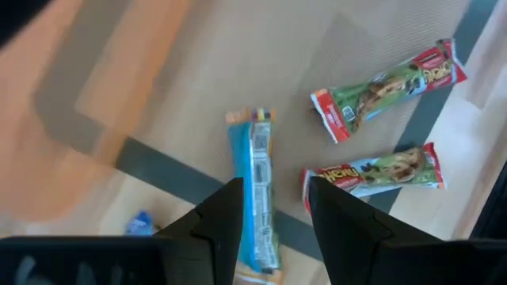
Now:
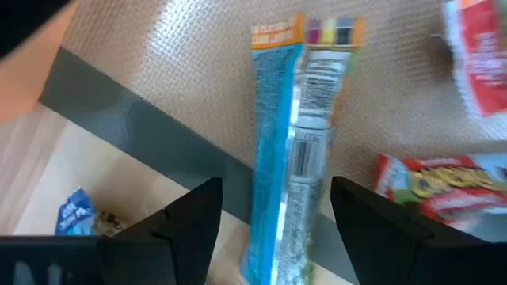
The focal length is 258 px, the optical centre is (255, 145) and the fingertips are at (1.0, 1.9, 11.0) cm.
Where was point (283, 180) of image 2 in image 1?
[251, 186]
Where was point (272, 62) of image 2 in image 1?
[238, 130]
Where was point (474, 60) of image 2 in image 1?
[329, 117]
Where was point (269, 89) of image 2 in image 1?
[238, 143]
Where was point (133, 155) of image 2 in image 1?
[166, 190]
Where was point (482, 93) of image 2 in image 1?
[335, 132]
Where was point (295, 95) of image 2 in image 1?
[251, 144]
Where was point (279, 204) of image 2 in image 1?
[251, 202]
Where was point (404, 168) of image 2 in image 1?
[314, 173]
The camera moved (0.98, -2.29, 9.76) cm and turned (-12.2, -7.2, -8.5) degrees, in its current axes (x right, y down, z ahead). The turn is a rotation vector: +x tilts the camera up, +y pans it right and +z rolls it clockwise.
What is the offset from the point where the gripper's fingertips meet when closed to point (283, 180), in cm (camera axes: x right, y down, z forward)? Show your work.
Same point in image 1: (251, 186)
Lens distortion: small
Corrected for the turn = (251, 186) rotated by (12.2, 7.2, 8.5) degrees = (281, 132)
Disparity in y = 132 - 180 = -48 px
Pixels from centre = 132 - 145 = -13 px
Depth = (focal length * move down - pixels from centre * move ahead) / disparity = (258 * (-2.29) - (-13) * 9.76) / (-48) = (-590.82 - (-126.88)) / (-48) = -463.94 / (-48) = 9.7 cm
Right of the camera = (x - centre x) * depth / focal length = (283 - 255) * 9.7 / 258 = 1.1 cm
Down from the camera = (y - centre y) * depth / focal length = (180 - 145) * 9.7 / 258 = 1.3 cm
Offset = (right, down, depth) - fingertips = (1.1, 1.3, 9.7) - (1.0, 1.9, 11.0) = (0.1, -0.6, -1.3) cm
Between the fingers? yes
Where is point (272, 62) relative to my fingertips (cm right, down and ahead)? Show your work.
Same point in image 1: (238, 130)
Lens distortion: small, but there's too little parallax to triangulate reliably
Depth ≈ 10.1 cm
Right of the camera = (x - centre x) * depth / focal length = (272 - 255) * 10.1 / 258 = 0.7 cm
Down from the camera = (y - centre y) * depth / focal length = (62 - 145) * 10.1 / 258 = -3.2 cm
Offset = (right, down, depth) - fingertips = (0.7, -3.2, 10.1) - (1.0, 1.9, 11.0) = (-0.3, -5.1, -0.9) cm
Between the fingers? no
